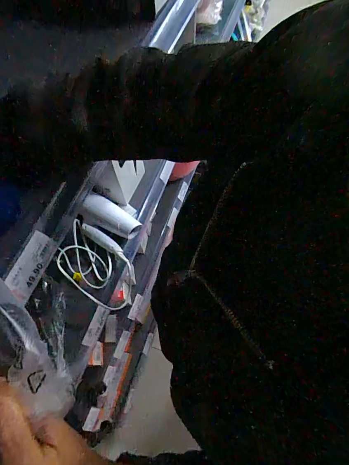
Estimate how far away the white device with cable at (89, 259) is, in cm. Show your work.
Edges: (57, 249), (130, 301)
Actual size ≈ 21.6 cm
Size in the image = √((130 − 57)² + (301 − 249)²) = 90 px
Focal length ≈ 280 px
Depth = focal length × actual size ÷ size in the image = 280 × 21.6 ÷ 90 = 67.2 cm
